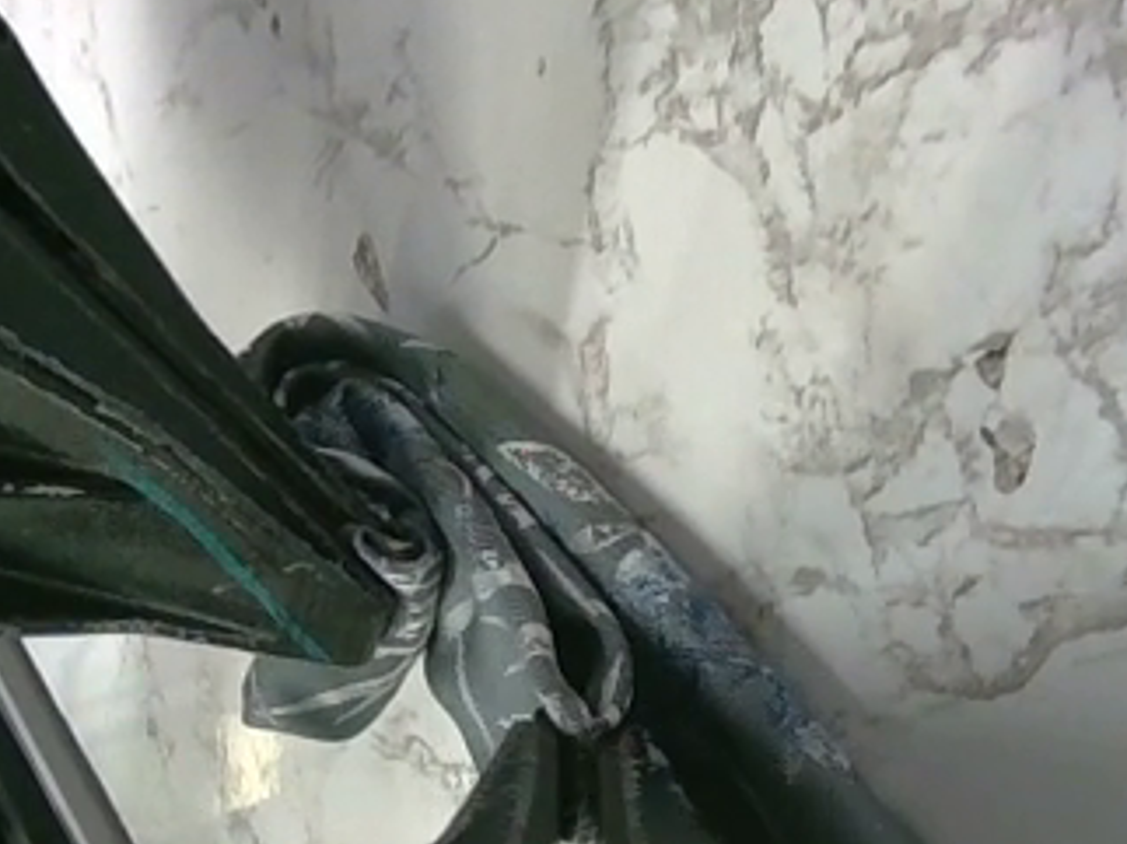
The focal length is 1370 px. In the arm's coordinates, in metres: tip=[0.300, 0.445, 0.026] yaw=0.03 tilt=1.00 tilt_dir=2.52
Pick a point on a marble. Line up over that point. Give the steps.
Marble: pixel (1083, 190)
Where the gripper would land: (581, 753)
Offset right in the image ~ 0.047 m
Offset up in the image ~ 0.062 m
Image right, in the arm's axes = (cos(yaw), sin(yaw)) = (cos(0.03), sin(0.03)) = (1.000, 0.030)
Image up, in the arm's axes = (-sin(yaw), cos(yaw)) = (-0.030, 1.000)
Move = offset right * image right + offset up * image up = 0.047 * (1.000, 0.030) + 0.062 * (-0.030, 1.000) = (0.045, 0.063) m
New position = tip + move = (0.300, 0.445) + (0.045, 0.063) = (0.345, 0.508) m
Distance to move = sqrt(0.045**2 + 0.063**2) = 0.077 m
Lined up before moving (within 0.02 m)? 0.077 >= 0.02, so no
